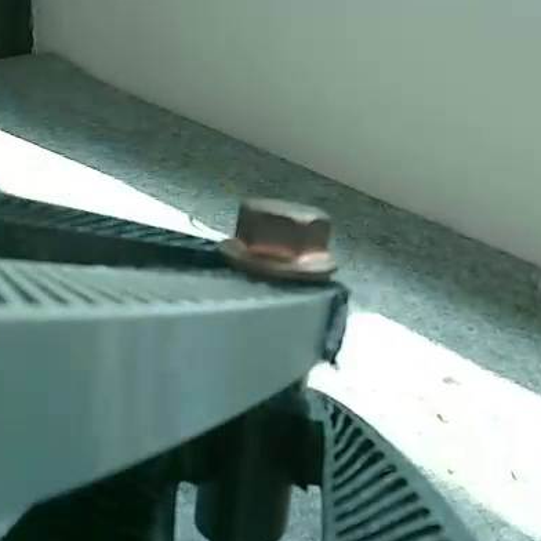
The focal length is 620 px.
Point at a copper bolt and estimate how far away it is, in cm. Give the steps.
Position in the image: (283, 239)
Edges: (236, 234), (329, 246)
Apparent size = sqrt((329 - 236)^2 + (246 - 234)^2) = 94 px
Actual size: about 1.6 cm
Depth = focal length * actual size / apparent size = 620 * 1.6 / 94 = 10.6 cm
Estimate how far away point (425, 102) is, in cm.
47.0
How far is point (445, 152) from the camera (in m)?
0.48
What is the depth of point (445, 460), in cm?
28.9
